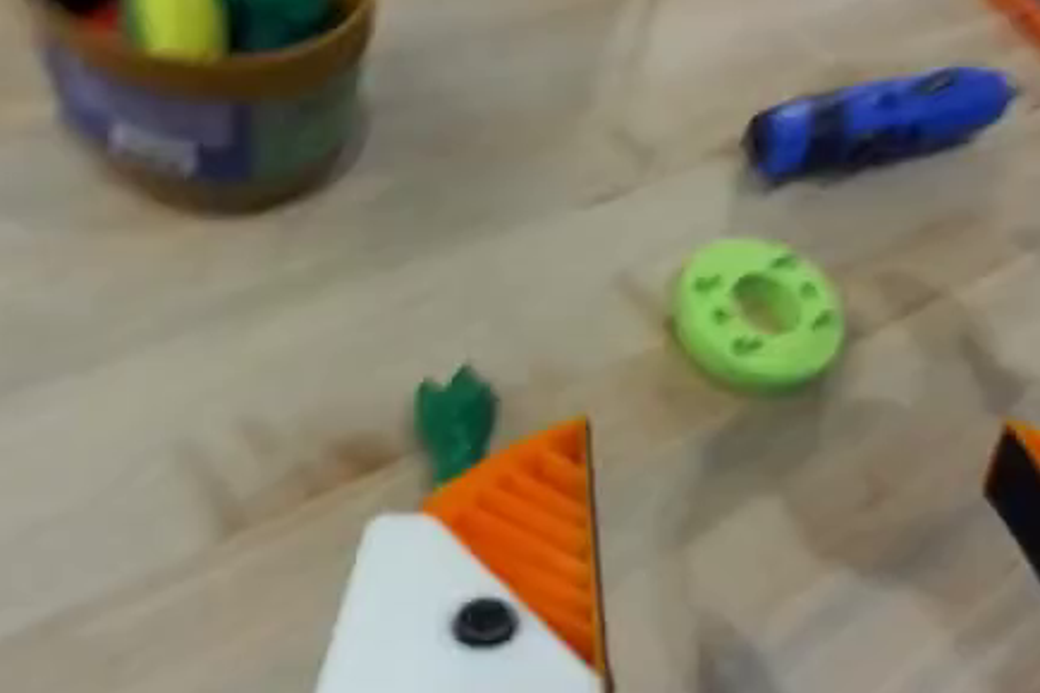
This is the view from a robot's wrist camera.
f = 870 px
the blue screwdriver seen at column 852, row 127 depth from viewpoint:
51 cm.
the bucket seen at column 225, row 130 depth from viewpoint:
35 cm.
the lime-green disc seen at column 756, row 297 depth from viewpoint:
46 cm.
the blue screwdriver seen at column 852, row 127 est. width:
5 cm.
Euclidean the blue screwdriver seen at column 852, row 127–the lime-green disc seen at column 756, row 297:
13 cm.
